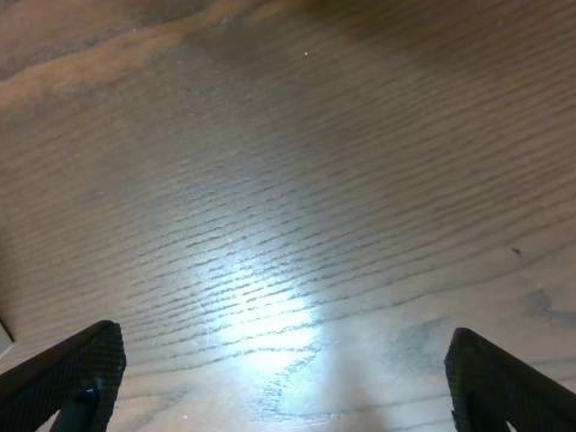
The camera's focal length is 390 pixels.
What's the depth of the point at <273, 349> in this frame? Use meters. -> 0.232
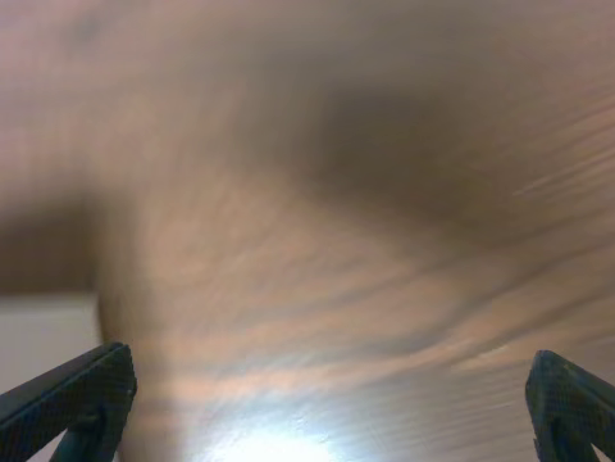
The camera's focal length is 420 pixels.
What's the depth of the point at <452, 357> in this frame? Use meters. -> 0.225
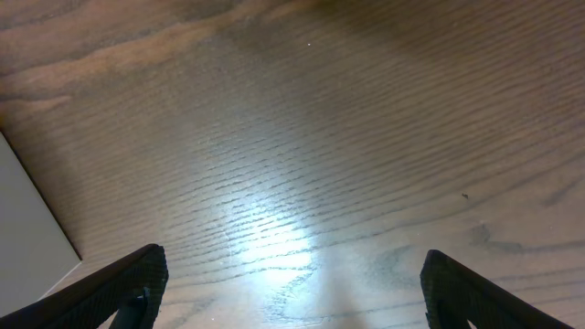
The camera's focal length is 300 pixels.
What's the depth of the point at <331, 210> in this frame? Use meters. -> 0.215
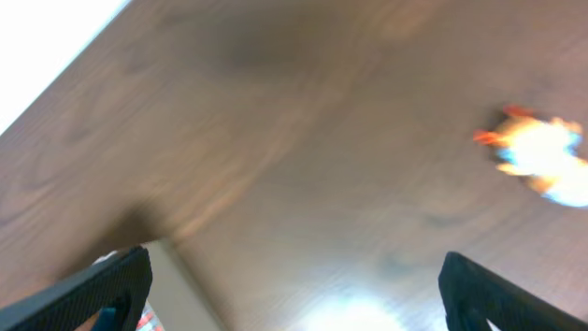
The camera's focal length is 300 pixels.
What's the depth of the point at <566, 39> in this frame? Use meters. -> 0.356
